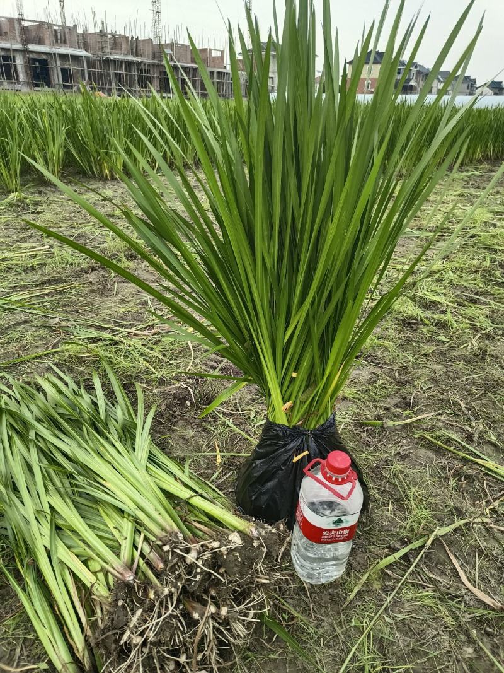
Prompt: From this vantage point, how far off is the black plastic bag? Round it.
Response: 4 feet

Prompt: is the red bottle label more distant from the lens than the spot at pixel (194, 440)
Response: Nope

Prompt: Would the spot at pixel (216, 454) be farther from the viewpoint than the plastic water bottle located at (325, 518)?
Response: Yep

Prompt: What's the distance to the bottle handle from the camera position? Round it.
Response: 4 feet

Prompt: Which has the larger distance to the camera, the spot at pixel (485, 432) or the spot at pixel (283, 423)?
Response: The spot at pixel (485, 432)

